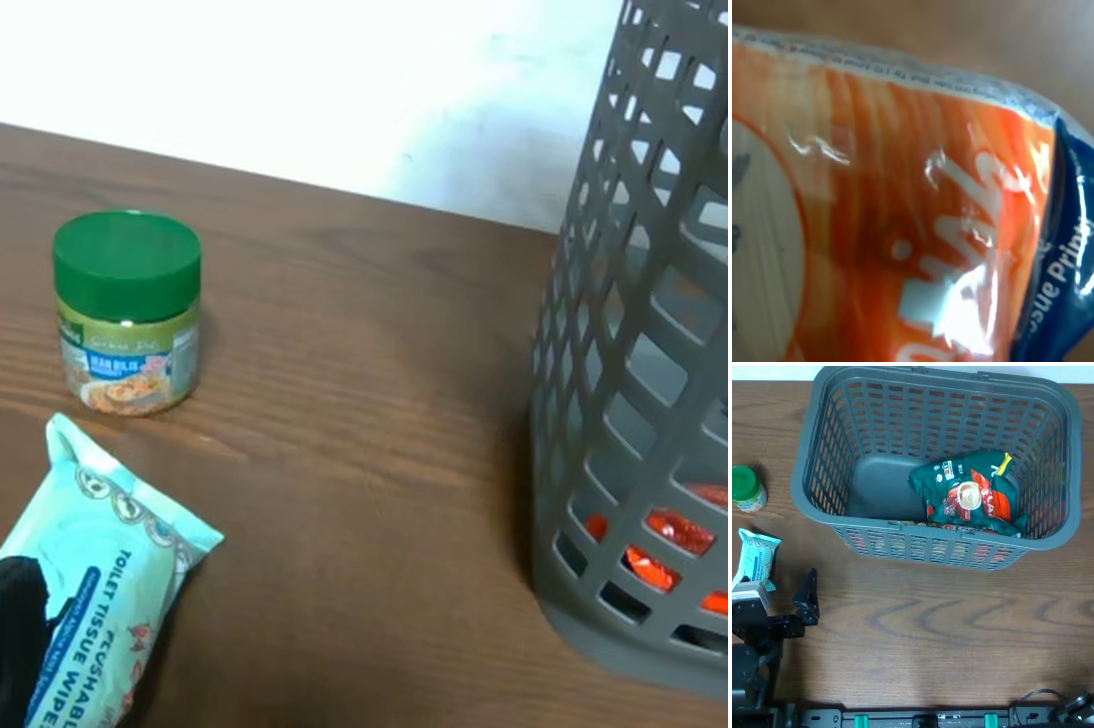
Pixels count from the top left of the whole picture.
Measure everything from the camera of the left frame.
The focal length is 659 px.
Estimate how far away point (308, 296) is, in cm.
45.6
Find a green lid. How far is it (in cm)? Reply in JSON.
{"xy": [130, 314], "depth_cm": 29.3}
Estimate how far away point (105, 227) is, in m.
0.309
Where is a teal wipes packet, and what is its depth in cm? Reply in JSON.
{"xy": [110, 587], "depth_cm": 21.3}
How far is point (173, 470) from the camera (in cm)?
31.2
